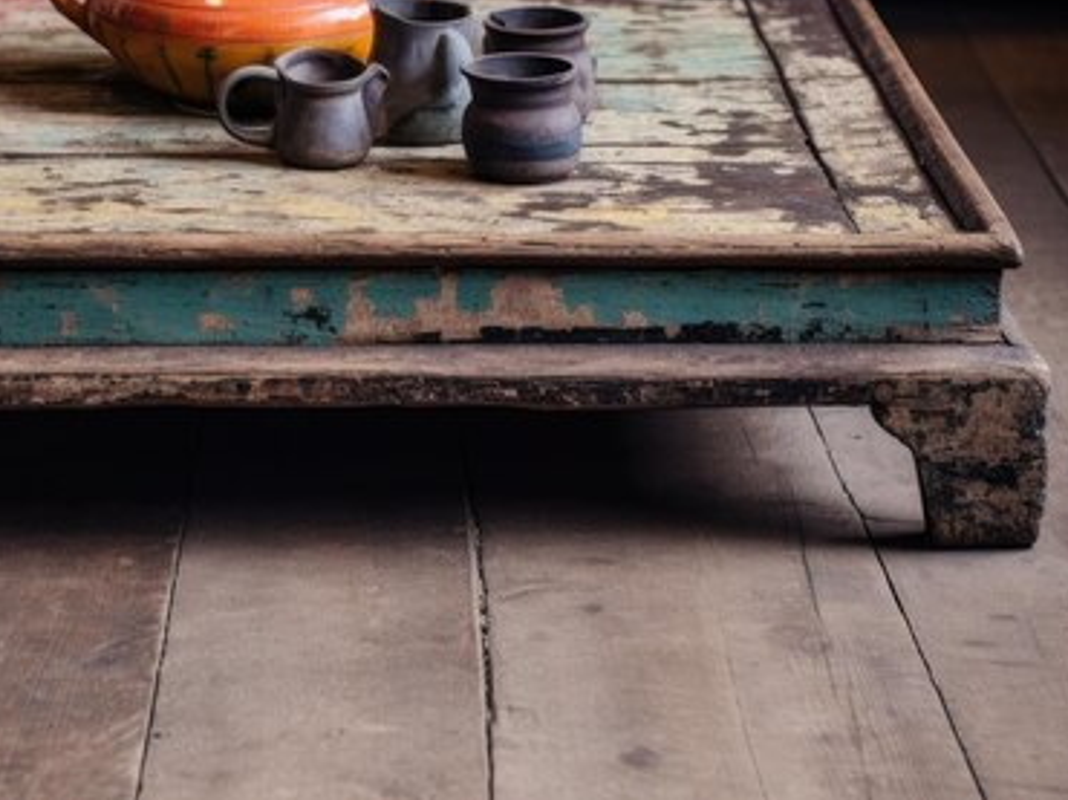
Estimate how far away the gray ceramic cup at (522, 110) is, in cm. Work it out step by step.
Opposite edges: (522, 52), (522, 183)
Physical size ≈ 10.1 cm
Size in pixels = 183 - 52 = 131 px
Focal length ≈ 3030 px
Depth = focal length · physical size / size in pixels = 3030 · 10.1 / 131 = 233.6 cm
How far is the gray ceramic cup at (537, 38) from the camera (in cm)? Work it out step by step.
Opposite edges: (482, 21), (596, 97)
Physical size ≈ 11.4 cm
Size in pixels = √((596 - 482)² + (97 - 21)²) = 137 px
Depth = focal length · physical size / size in pixels = 3030 · 11.4 / 137 = 252.1 cm
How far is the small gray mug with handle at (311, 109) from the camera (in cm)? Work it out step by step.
Opposite edges: (215, 108), (383, 108)
Physical size ≈ 13.2 cm
Size in pixels = 383 - 215 = 168 px
Depth = focal length · physical size / size in pixels = 3030 · 13.2 / 168 = 238.1 cm
